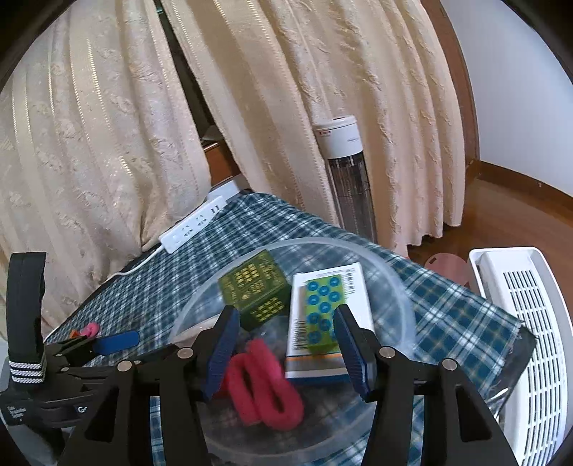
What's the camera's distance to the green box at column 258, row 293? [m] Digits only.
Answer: 0.202
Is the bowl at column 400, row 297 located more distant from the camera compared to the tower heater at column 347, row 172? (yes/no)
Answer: No
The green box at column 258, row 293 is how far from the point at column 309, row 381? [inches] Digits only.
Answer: 3.8
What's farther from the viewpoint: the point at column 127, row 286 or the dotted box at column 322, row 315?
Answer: point at column 127, row 286
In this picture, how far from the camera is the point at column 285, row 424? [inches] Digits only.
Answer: 4.6
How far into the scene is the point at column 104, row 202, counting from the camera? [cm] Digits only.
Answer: 36.4
